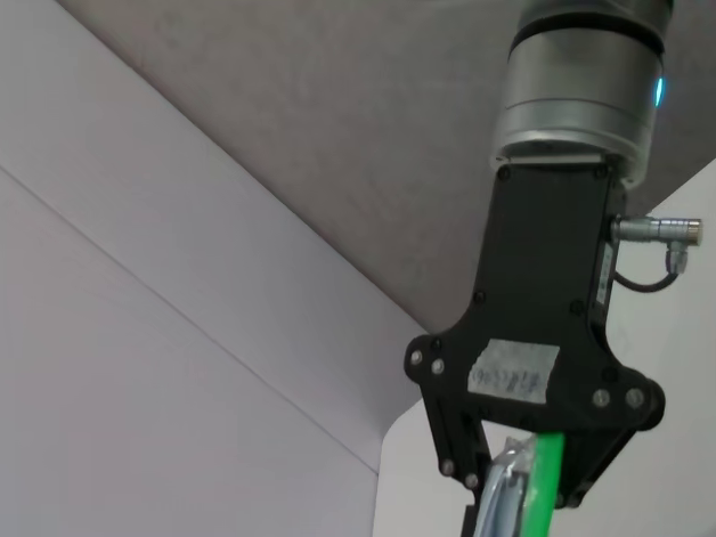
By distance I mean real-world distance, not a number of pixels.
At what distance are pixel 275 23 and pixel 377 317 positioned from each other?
40.6 cm

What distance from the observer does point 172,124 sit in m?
0.882

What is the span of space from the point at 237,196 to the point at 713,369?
599mm

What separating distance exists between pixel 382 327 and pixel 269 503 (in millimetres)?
394

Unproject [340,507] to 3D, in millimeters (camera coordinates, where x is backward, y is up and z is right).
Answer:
(-644, -222, -16)

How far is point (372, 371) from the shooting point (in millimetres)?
847

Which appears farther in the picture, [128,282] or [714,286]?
[128,282]

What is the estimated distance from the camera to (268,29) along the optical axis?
877 millimetres

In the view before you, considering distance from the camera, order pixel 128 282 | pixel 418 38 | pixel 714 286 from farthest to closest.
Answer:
pixel 418 38 > pixel 128 282 > pixel 714 286

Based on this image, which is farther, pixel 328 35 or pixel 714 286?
pixel 328 35

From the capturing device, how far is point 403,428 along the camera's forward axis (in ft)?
2.428

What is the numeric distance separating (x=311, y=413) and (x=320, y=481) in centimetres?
7.7

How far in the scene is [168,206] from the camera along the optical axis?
0.755 meters

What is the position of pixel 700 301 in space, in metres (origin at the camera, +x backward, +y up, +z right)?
(-0.503, -0.024, 0.244)

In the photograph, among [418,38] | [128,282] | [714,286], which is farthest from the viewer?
[418,38]

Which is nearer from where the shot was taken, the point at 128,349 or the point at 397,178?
the point at 128,349

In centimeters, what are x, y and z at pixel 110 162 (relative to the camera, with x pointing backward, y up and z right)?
(-72.9, 11.1, -25.9)

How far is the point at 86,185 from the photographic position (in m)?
0.674

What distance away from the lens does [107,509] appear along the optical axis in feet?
1.561

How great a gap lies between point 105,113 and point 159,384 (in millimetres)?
359

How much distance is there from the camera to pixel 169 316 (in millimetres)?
642

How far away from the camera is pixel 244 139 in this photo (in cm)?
94.7

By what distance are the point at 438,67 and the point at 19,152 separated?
0.495m
